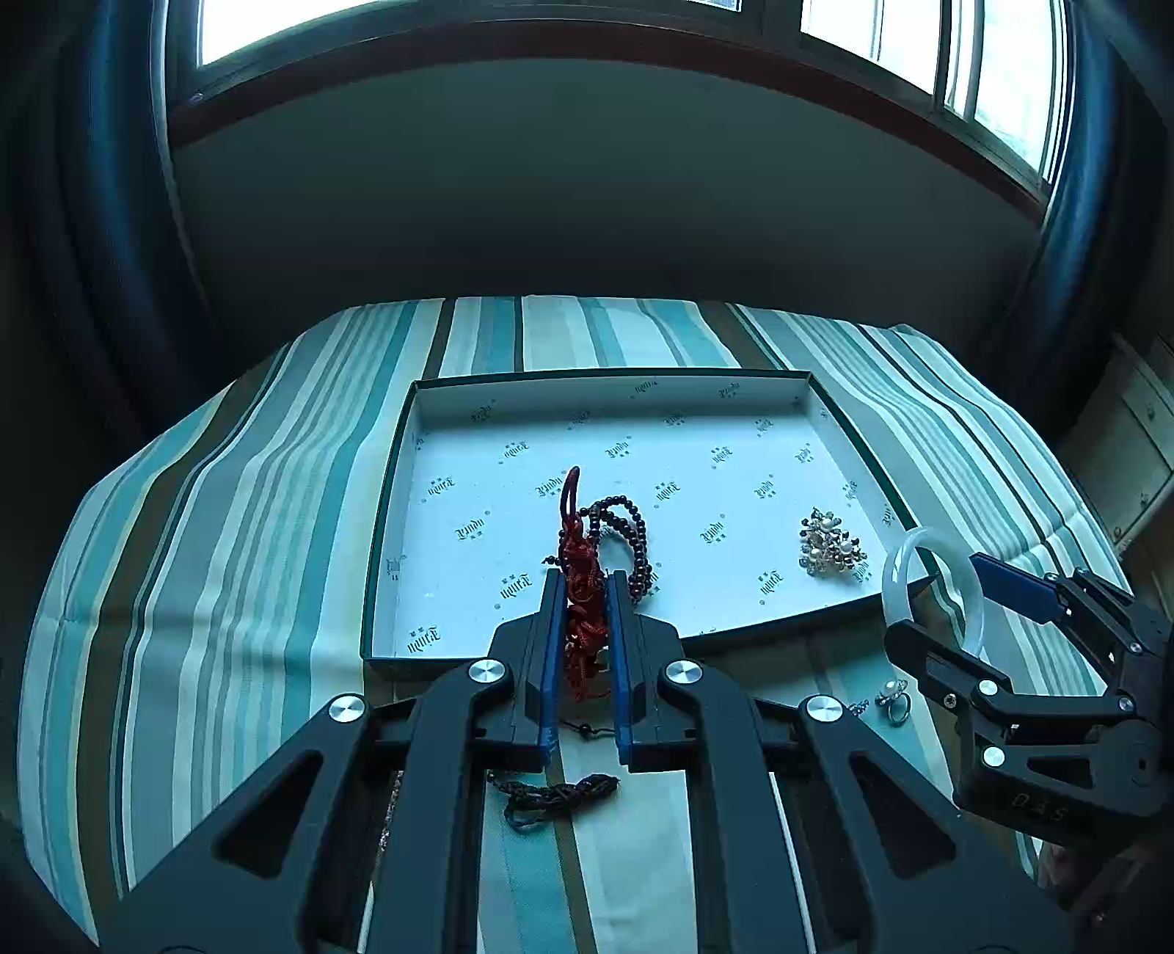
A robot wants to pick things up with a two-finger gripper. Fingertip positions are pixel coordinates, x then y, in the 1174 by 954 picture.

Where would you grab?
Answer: [[791, 510], [864, 583]]

